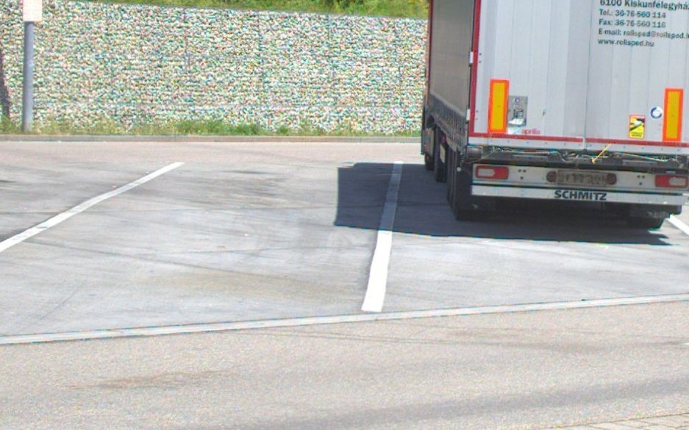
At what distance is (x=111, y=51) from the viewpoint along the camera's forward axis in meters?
50.1

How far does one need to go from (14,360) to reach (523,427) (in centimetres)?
439

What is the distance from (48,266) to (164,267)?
40.1 inches

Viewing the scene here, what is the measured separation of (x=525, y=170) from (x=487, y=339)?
10268mm

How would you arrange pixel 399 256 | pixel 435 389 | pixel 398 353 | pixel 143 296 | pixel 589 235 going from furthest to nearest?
pixel 589 235 → pixel 399 256 → pixel 143 296 → pixel 398 353 → pixel 435 389

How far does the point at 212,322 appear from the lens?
18.0 metres

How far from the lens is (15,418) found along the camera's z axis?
12107mm

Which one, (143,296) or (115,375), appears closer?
(115,375)

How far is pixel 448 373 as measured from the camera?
1442 centimetres

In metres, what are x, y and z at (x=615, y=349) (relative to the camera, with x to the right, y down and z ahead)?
(1.73, 0.85, 16.10)

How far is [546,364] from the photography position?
15.2 metres

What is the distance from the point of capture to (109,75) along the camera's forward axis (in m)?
50.1

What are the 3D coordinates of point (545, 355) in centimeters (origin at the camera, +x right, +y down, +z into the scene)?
(123, 85, 1539)

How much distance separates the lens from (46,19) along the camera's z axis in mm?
49083

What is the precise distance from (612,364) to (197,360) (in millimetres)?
2469

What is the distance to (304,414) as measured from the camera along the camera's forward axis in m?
12.3

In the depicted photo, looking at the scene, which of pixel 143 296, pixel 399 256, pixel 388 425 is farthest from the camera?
pixel 399 256

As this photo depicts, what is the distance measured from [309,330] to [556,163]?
10750 mm

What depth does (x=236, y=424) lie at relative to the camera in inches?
466

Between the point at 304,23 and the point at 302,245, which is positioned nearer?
the point at 302,245

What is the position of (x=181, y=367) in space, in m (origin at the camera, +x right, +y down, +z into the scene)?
(-0.95, 0.88, 14.71)

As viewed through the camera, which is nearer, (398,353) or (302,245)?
(398,353)

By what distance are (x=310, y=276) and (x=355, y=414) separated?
9447 mm
